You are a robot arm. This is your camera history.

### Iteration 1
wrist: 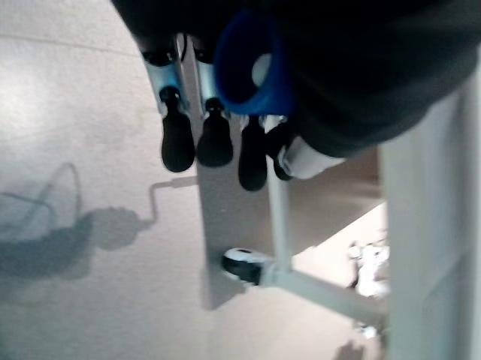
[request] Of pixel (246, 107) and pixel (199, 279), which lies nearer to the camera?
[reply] Pixel (246, 107).

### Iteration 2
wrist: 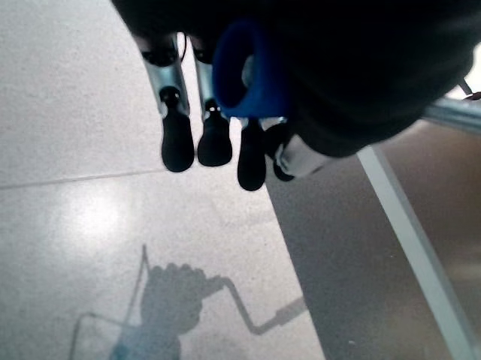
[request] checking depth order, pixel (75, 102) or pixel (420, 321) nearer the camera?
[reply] Pixel (75, 102).
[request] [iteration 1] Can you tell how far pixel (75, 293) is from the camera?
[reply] 0.419 meters.
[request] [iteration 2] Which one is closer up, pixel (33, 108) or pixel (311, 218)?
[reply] Pixel (33, 108).
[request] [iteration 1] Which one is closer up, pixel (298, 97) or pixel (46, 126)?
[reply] Pixel (298, 97).
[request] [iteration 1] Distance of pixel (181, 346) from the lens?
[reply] 0.546 meters.
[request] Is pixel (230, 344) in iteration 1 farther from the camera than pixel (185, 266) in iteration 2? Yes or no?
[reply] Yes.
